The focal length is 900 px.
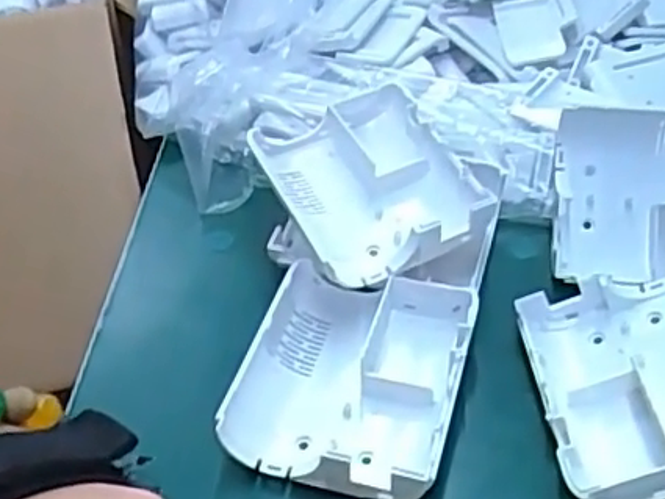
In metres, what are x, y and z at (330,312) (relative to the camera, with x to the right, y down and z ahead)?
(0.000, 0.023, 0.331)

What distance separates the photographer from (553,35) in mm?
419

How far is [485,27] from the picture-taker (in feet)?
1.46

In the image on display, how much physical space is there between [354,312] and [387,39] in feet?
0.51

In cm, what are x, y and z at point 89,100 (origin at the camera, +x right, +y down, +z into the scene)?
(-11.4, -7.0, 42.3)

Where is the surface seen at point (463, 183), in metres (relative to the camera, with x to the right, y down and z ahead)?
(0.049, -0.025, 0.334)

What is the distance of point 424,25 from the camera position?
1.394 ft

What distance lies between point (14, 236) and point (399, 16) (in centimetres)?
20.7

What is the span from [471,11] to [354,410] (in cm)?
23.3

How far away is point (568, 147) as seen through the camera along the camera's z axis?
35.4 centimetres

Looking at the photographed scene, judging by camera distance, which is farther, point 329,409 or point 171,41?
point 171,41

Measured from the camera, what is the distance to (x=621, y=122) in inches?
13.67

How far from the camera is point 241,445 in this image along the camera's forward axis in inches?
11.16

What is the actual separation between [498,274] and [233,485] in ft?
0.47

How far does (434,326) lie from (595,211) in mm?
85

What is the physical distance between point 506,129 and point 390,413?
0.14 m

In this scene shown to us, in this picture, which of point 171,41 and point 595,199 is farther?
point 171,41

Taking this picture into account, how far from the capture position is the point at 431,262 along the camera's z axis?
1.054ft

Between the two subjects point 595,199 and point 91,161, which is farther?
point 91,161

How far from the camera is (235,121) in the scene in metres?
0.40

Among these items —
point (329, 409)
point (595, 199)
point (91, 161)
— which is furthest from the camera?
point (91, 161)

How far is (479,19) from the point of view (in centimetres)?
44.4

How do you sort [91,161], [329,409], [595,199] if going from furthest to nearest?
[91,161]
[595,199]
[329,409]
